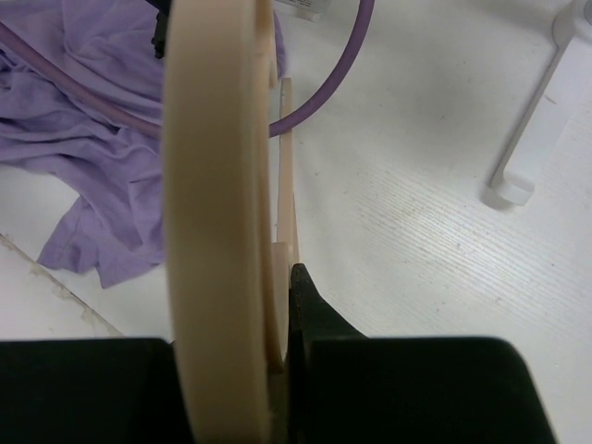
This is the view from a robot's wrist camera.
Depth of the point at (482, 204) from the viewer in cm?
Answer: Maybe 33.2 centimeters.
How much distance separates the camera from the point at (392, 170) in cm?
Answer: Depth: 34.6 centimeters.
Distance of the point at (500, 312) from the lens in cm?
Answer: That's 31.8 centimeters.
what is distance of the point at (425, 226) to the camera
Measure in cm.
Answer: Estimated at 33.6 centimeters.
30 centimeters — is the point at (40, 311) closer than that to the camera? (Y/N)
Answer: N
